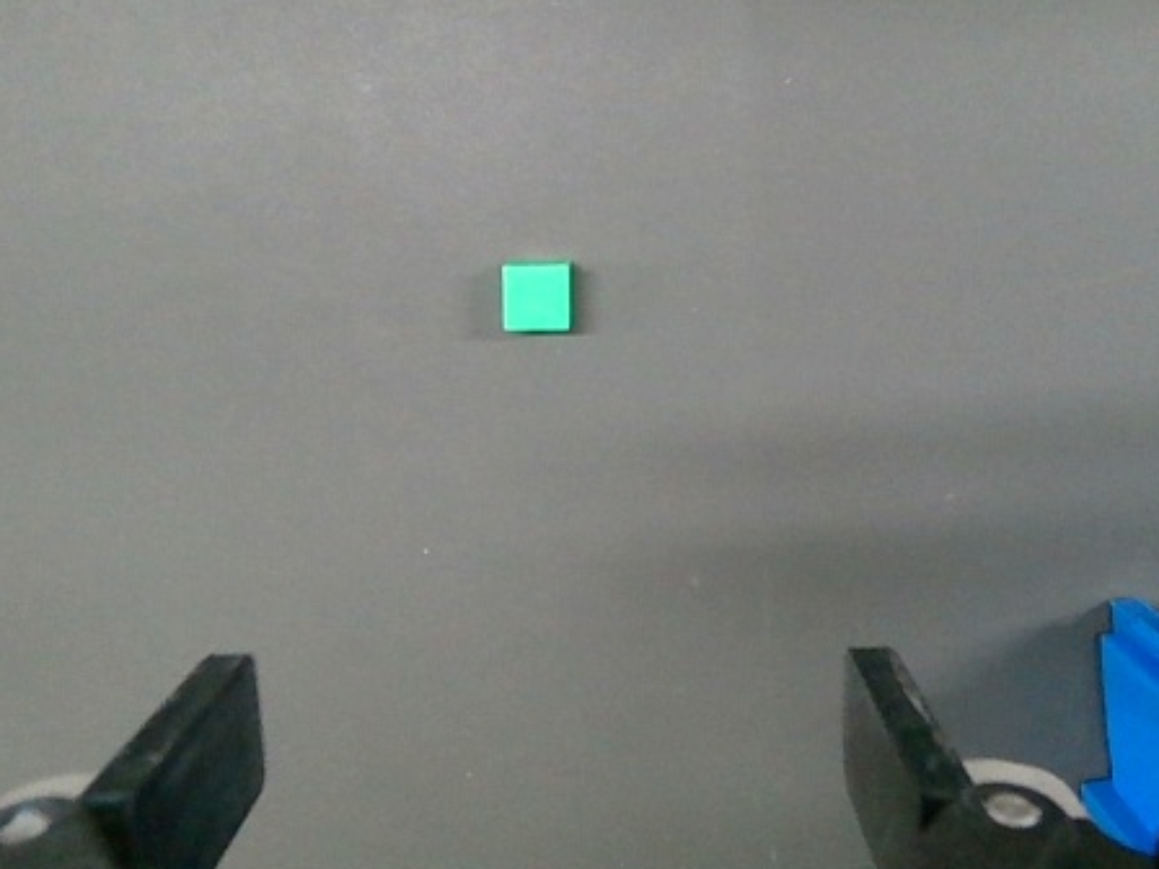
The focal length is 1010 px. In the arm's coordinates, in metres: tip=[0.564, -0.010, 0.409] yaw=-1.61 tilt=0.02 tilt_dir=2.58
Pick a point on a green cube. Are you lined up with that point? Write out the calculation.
Green cube: at (534, 283)
Spot straight below the gripper: (610, 370)
Error right in the image ≈ -0.040 m
Error up in the image ≈ 0.051 m
Image right, in the arm's axes = (cos(yaw), sin(yaw)) = (cos(-1.61), sin(-1.61)) = (-0.039, -0.999)
Image up, in the arm's axes = (-sin(yaw), cos(yaw)) = (0.999, -0.039)
Move = error right × image right + error up × image up = -0.040 × (-0.039, -0.999) + 0.051 × (0.999, -0.039) = (0.053, 0.038) m
Target = tip + move = (0.564, -0.010) + (0.053, 0.038) = (0.617, 0.028) m
Length of the move = √(0.053² + 0.038²) = 0.065 m
Lined up (within 0.02 m)? 0.065 ≥ 0.02, so no
